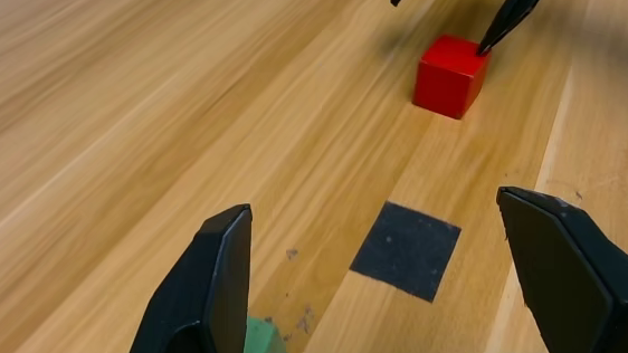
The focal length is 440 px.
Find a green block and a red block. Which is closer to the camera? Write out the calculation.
Green block: pixel (266, 352), depth ≈ 19.3 cm
Red block: pixel (452, 73), depth ≈ 30.7 cm
Compare the depths: 19.3 < 30.7
Answer: green block
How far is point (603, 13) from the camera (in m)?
0.399
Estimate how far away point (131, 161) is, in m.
0.327
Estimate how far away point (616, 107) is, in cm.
32.4
